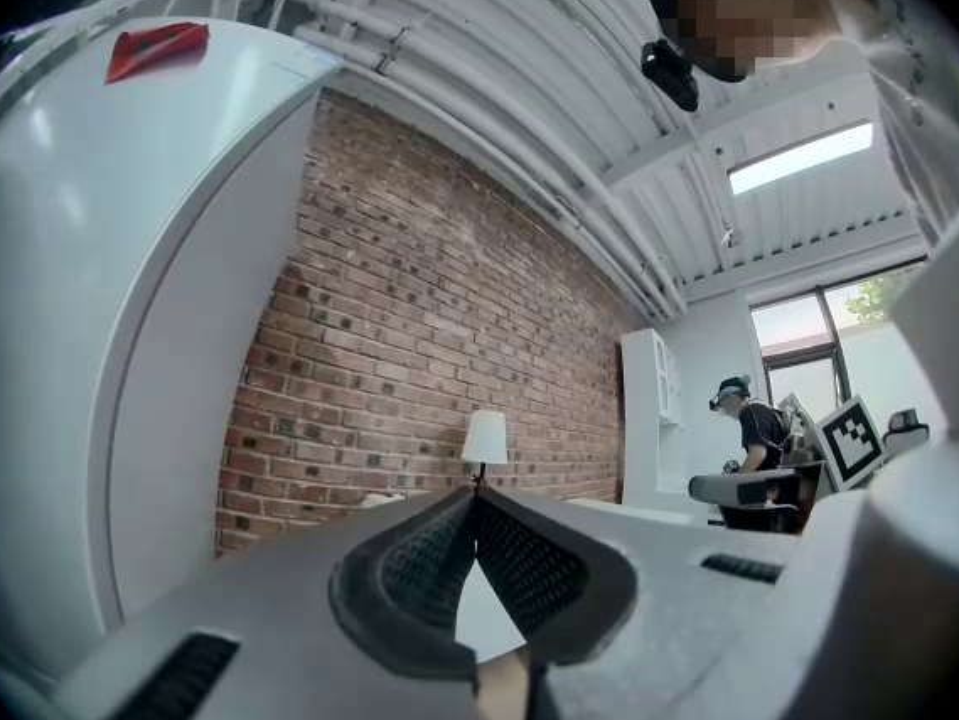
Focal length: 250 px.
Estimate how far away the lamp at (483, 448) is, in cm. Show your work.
Actual size ≈ 14.0 cm
Edge pixels: (464, 448), (506, 448)
Size in the image = 506 − 464 = 42 px
Depth = focal length × actual size / size in the image = 250 × 14.0 / 42 = 83.3 cm
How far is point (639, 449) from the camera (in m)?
1.483
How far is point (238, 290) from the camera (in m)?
0.347
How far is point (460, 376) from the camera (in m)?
0.976
